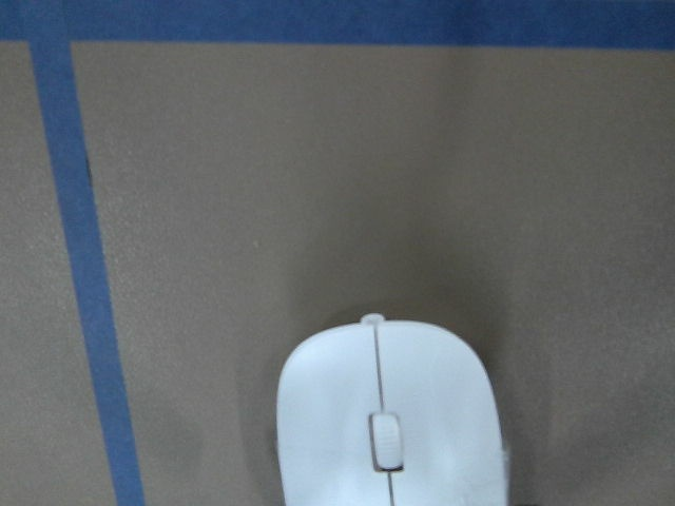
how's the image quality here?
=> a bit dim, soft and grainy
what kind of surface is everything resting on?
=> a plain, flat grayish-brown surface
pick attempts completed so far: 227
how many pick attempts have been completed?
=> 227 pick attempts
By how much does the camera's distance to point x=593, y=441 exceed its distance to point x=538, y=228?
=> approximately 23 mm
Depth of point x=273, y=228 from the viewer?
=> approximately 135 mm
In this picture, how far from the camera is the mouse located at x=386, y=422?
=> approximately 127 mm
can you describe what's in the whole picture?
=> a white computer mouse sits at the bottom of the view, partly cut off by the edge of the frame. it's on a plain grayish-brown surface, with one strip of blue tape running across the top and another down the left side.
